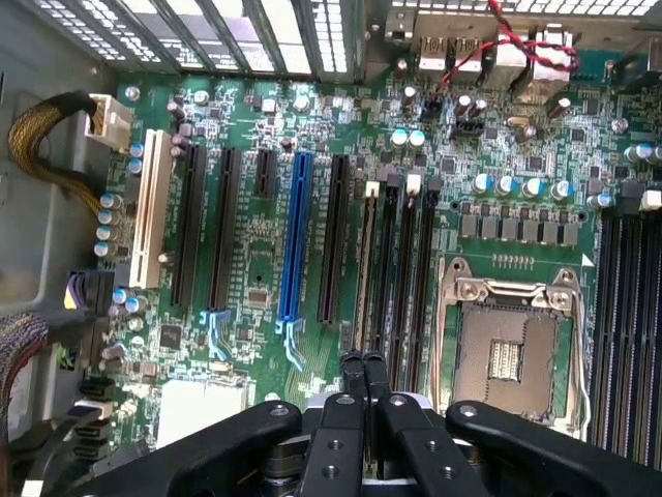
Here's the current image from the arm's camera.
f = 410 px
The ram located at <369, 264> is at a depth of 21.7 centimetres.
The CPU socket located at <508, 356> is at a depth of 21.1 centimetres.
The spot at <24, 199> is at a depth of 18.9 centimetres.
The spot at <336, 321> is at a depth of 22.1 centimetres.
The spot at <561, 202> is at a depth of 21.3 centimetres.
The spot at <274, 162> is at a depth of 22.3 centimetres.
